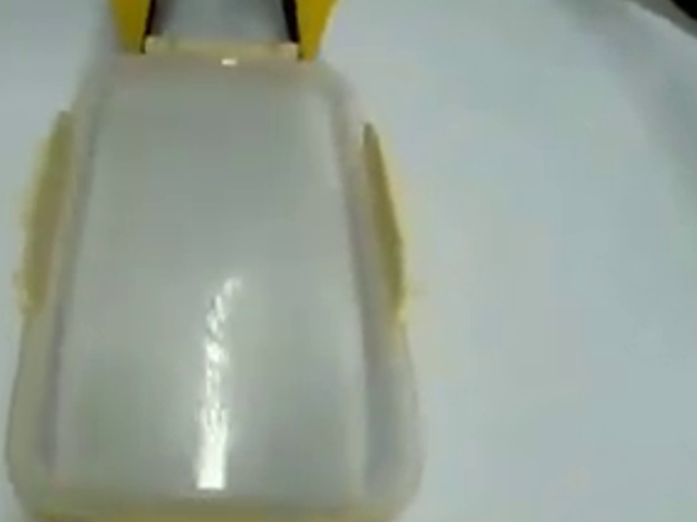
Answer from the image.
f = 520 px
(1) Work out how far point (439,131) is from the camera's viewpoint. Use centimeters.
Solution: It's 21.6 centimeters away.
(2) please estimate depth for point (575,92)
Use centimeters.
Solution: That's 27.4 centimeters.
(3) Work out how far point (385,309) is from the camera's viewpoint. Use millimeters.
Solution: The camera is 158 millimeters from point (385,309).
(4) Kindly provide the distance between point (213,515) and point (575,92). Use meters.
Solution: 0.282 meters or so.
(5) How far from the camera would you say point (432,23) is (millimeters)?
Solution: 268 millimeters.
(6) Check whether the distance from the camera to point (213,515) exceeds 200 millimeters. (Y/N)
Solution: N
